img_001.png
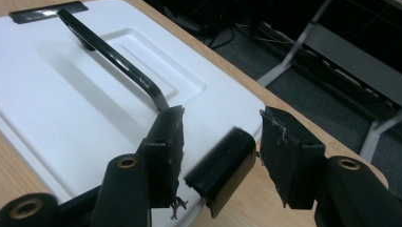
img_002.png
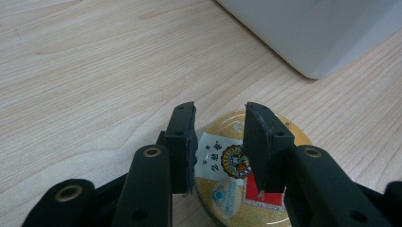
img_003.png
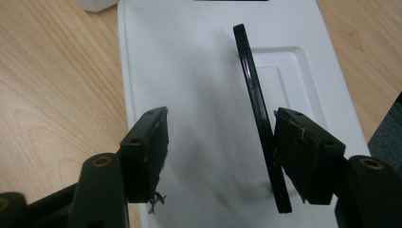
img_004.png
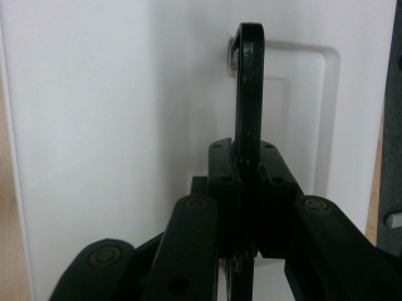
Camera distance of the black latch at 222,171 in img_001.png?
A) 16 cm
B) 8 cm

A)

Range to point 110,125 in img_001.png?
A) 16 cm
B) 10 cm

A)

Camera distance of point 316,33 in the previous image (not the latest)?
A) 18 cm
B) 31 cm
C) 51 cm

A)

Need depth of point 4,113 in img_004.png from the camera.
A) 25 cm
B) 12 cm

A)

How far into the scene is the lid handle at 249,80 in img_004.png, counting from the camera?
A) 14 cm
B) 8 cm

B)

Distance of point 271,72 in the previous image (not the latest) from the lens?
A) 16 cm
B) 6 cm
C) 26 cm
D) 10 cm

A)

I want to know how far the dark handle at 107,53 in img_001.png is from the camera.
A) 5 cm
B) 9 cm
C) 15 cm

C)

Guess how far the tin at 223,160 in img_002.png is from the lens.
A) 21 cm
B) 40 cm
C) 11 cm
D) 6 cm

C)

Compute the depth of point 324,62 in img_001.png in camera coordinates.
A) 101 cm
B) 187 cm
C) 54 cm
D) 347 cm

B)

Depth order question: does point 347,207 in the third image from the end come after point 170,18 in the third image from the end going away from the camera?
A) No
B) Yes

A)

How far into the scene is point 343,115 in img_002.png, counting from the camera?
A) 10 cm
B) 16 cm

B)

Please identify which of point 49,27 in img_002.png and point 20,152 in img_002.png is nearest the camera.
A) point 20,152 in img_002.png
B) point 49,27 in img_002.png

A)

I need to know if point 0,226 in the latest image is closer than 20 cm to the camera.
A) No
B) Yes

A)

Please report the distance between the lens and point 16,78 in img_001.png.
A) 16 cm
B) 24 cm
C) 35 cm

A)

